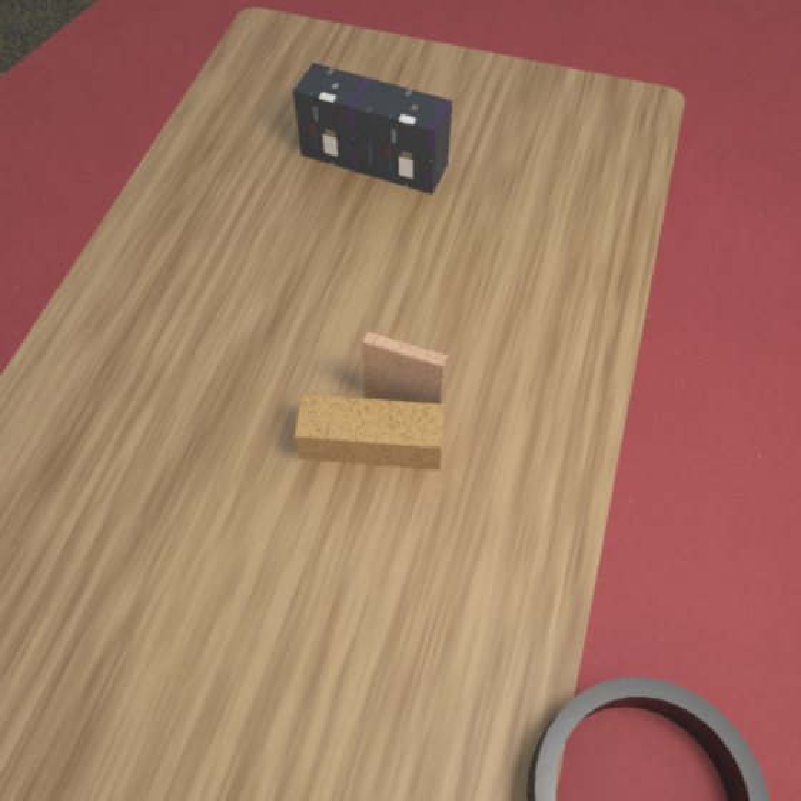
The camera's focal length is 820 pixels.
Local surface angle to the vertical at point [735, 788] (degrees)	0
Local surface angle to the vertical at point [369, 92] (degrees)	90
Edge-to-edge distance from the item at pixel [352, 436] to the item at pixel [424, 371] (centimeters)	0.4
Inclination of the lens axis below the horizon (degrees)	59
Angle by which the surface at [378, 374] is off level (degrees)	90
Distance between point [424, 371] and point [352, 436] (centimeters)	4.7
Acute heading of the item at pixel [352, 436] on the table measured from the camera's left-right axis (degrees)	5
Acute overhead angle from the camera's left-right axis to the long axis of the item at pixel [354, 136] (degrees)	22
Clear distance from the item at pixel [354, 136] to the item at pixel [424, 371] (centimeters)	14.7
